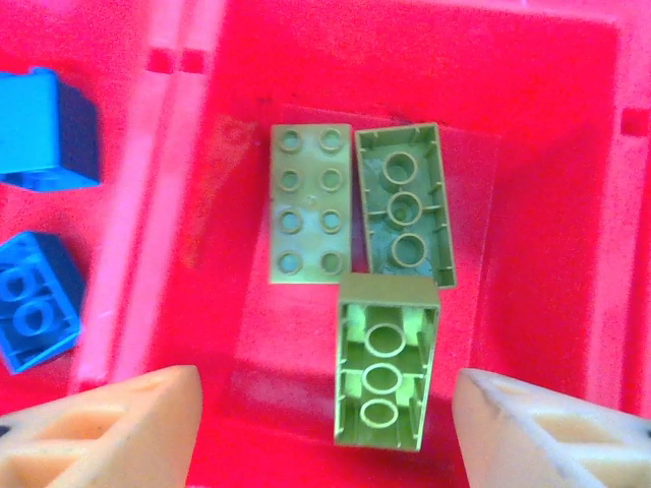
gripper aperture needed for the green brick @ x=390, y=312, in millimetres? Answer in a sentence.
The span of the green brick @ x=390, y=312 from edge to edge is 31 mm.
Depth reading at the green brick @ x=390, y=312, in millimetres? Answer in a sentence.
The camera's distance to the green brick @ x=390, y=312 comes out to 133 mm.
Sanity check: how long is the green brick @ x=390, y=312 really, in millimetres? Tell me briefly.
The length of the green brick @ x=390, y=312 is about 64 mm.
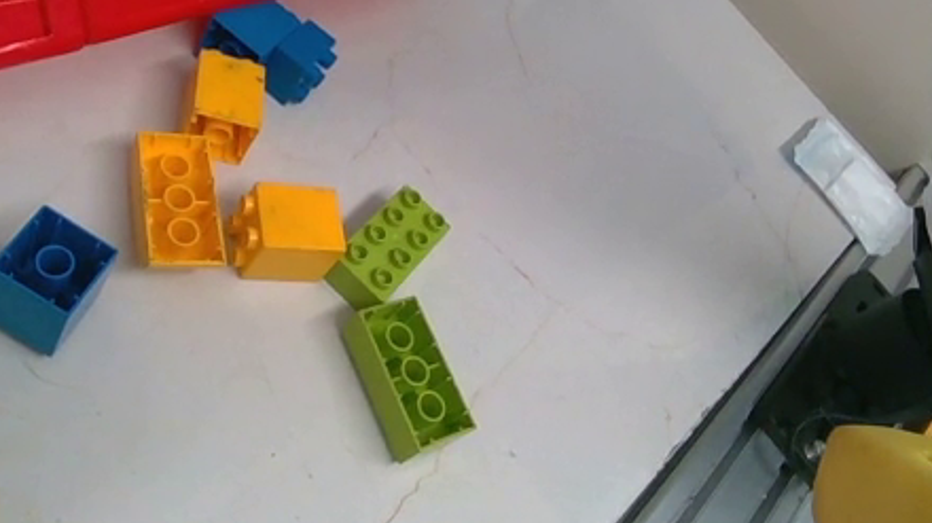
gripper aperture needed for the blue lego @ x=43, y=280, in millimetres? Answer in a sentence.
The span of the blue lego @ x=43, y=280 from edge to edge is 35 mm.
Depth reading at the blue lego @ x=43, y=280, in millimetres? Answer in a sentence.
The camera's distance to the blue lego @ x=43, y=280 comes out to 288 mm.
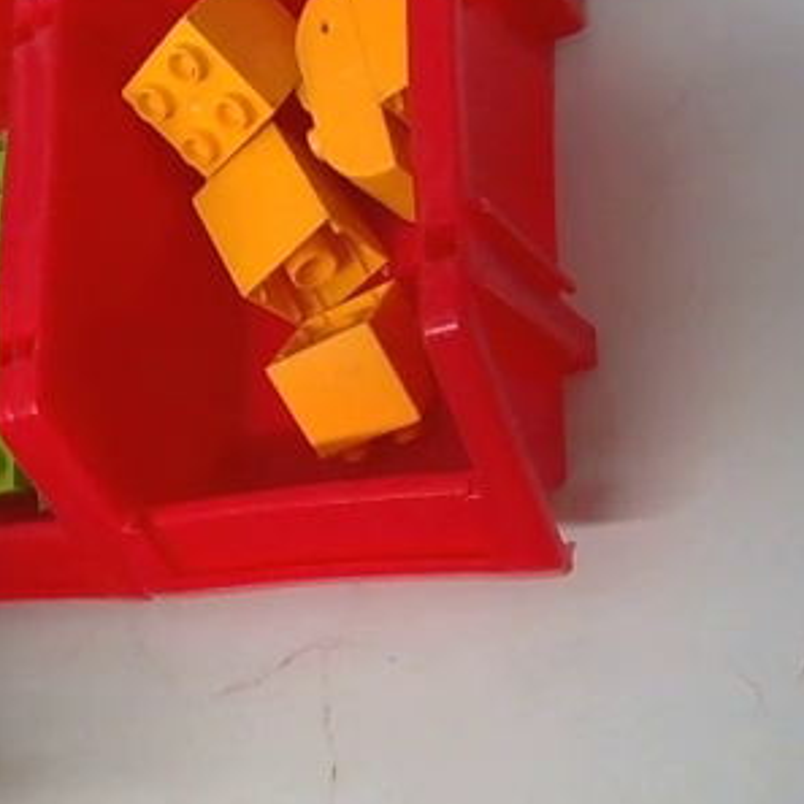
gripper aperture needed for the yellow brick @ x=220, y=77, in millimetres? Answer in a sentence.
The span of the yellow brick @ x=220, y=77 from edge to edge is 31 mm.
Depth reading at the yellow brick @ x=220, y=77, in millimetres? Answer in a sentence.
The camera's distance to the yellow brick @ x=220, y=77 comes out to 268 mm.
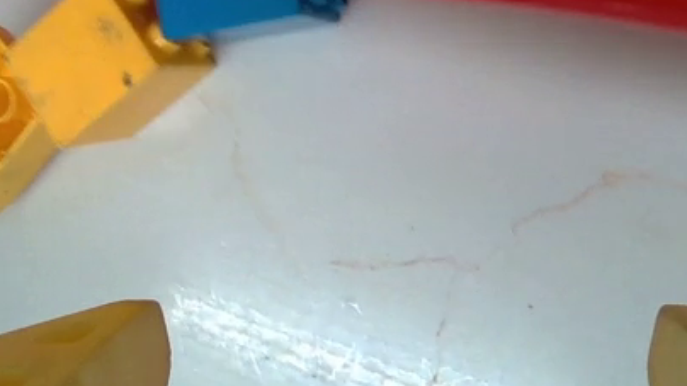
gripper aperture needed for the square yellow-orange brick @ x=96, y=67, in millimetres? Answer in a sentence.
The span of the square yellow-orange brick @ x=96, y=67 from edge to edge is 42 mm.
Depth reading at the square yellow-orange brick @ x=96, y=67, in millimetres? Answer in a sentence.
The camera's distance to the square yellow-orange brick @ x=96, y=67 comes out to 176 mm.
